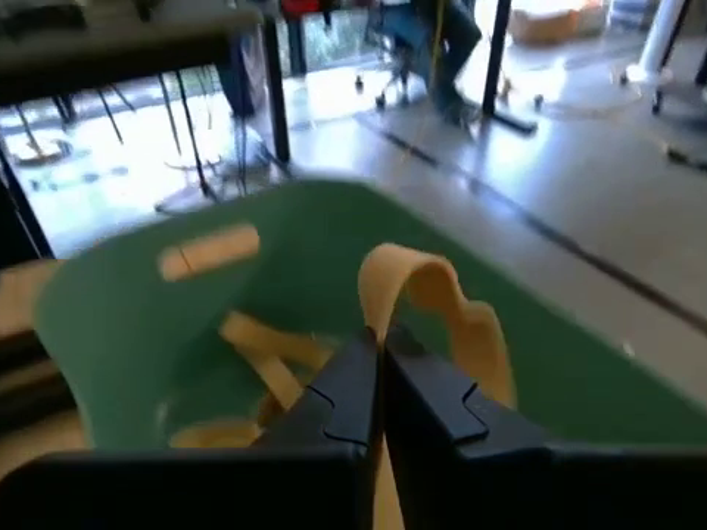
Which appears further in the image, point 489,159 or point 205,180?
point 489,159

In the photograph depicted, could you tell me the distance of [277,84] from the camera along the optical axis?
2.294 metres

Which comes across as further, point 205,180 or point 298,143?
point 298,143

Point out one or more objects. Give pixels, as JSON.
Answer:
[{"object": "tan band", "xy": [424, 301]}]

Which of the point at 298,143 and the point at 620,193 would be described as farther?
the point at 298,143

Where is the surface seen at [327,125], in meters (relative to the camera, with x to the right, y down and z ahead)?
(-0.163, -0.862, 2.957)

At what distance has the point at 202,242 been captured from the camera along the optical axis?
274 millimetres

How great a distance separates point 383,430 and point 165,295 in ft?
0.701

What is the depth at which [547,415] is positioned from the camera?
0.701ft

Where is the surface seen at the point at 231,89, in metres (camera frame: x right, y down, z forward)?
(-0.690, -0.996, 2.676)

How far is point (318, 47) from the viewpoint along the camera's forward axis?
3.288m

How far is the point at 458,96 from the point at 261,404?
2.969 metres

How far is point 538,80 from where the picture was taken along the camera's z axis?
3544 millimetres

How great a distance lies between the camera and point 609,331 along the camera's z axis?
1.547m

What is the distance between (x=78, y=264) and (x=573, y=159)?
2671 mm

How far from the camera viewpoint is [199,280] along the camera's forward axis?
0.925 feet

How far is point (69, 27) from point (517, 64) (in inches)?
156.64

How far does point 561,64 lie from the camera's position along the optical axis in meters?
3.776
